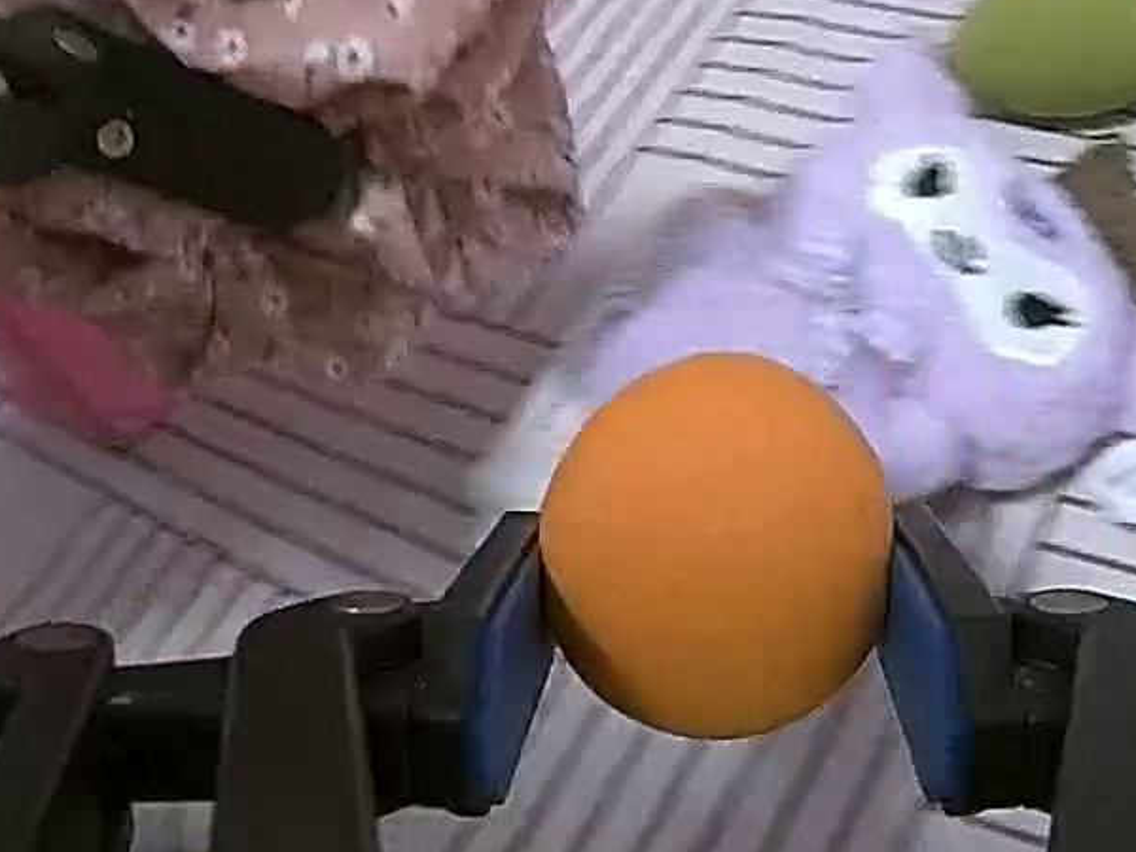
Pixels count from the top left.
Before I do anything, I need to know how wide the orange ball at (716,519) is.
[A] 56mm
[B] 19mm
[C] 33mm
[C] 33mm
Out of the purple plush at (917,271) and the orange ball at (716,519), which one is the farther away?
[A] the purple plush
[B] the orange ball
[A] the purple plush
